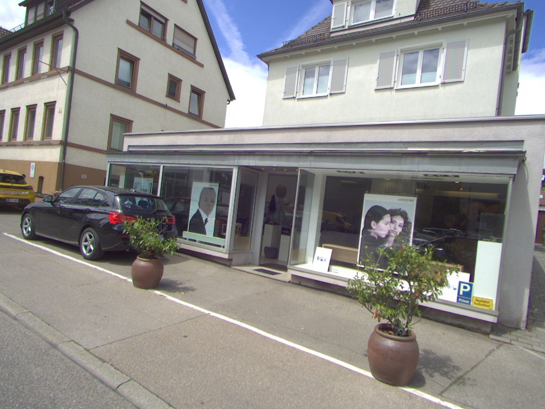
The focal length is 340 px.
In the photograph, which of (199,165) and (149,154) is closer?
(199,165)

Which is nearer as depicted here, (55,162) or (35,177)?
(55,162)

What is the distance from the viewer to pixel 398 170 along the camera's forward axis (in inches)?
214

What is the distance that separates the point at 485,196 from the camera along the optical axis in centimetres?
1016

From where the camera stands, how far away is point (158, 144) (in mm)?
10127

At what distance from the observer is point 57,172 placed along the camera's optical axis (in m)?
13.6

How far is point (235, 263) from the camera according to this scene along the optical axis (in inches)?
297

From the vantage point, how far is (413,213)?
561cm

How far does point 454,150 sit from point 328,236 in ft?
13.7

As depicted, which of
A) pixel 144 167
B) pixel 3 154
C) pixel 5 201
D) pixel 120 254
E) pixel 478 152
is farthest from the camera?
pixel 3 154

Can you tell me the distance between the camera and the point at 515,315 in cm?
495

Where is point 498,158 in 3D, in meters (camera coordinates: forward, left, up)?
(4.68, -3.17, 0.62)

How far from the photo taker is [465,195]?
10442 millimetres

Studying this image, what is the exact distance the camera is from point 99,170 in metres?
14.9

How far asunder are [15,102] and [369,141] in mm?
17885

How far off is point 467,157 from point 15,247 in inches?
343

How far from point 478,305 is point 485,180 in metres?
1.89

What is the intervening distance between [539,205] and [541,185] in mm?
275

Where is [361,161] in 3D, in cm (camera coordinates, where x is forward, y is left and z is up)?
(579, -153, 71)

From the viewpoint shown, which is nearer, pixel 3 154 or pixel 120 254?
pixel 120 254

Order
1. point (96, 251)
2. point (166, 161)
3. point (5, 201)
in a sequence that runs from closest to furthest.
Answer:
1. point (96, 251)
2. point (166, 161)
3. point (5, 201)

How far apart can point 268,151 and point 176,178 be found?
19.3 feet

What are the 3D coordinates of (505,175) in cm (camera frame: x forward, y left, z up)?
(467, -327, 39)
